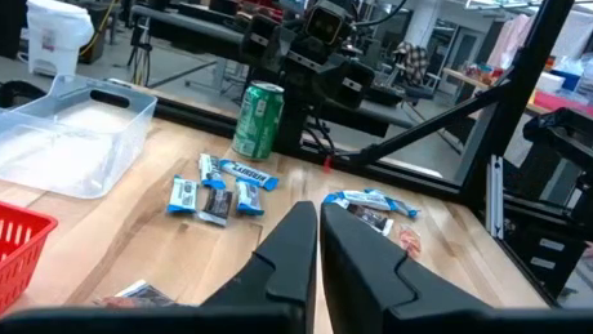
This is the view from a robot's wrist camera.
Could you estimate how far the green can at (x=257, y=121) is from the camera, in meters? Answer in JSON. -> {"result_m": 0.653}
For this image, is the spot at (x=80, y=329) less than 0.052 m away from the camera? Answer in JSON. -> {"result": true}
